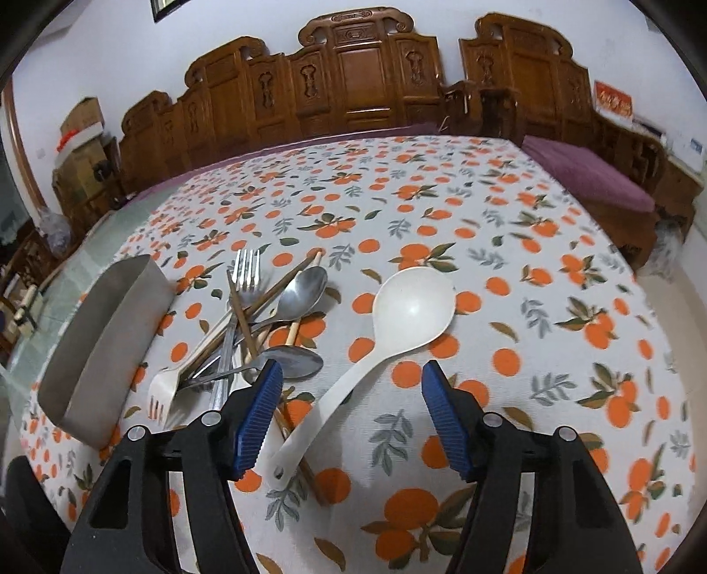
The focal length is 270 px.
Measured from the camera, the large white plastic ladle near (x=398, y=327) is 183 mm away.
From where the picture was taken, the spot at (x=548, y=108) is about 772 mm away.
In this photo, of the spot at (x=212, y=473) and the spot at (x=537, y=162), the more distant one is the spot at (x=537, y=162).
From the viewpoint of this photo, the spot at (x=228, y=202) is 413 mm away.
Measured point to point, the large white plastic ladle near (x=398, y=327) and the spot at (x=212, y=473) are 149 mm apart.
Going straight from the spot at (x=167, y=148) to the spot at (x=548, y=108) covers 2094 mm.
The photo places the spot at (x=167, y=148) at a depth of 1200 mm.
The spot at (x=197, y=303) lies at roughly 247 mm from the camera.
